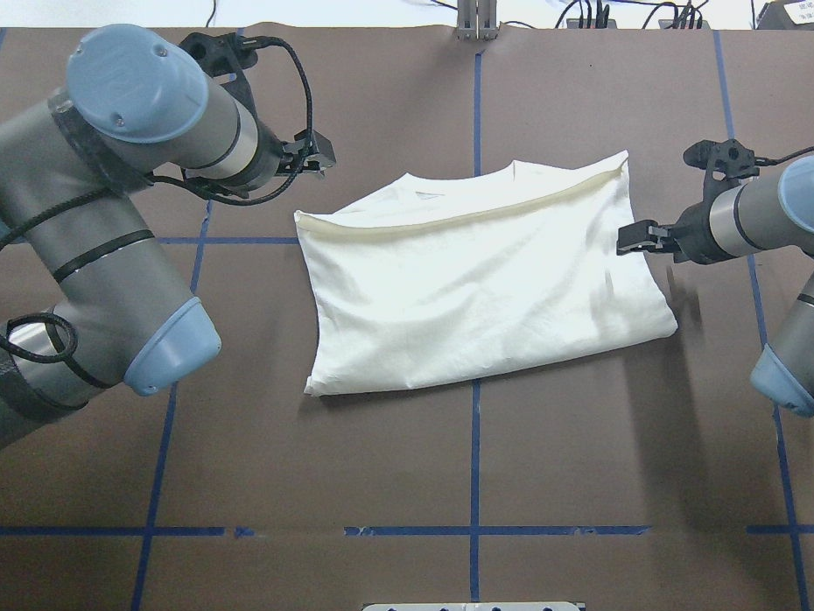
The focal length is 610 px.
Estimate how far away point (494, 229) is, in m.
0.897
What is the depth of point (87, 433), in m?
0.791
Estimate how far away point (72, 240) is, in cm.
43.2
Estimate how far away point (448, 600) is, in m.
0.721
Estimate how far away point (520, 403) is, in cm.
81.5
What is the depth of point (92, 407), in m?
0.799
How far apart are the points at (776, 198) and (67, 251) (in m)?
0.594
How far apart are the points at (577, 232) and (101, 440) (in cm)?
69.2
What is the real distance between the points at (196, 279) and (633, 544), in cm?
69.1
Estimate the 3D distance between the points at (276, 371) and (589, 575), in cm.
48.1
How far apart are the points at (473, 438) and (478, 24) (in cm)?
66.6
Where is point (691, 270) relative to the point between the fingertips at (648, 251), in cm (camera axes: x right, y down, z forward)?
7.4, 2.4, 4.0
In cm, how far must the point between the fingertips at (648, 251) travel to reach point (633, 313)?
9.2
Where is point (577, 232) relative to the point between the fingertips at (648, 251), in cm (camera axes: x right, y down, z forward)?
-9.4, -3.1, 3.0
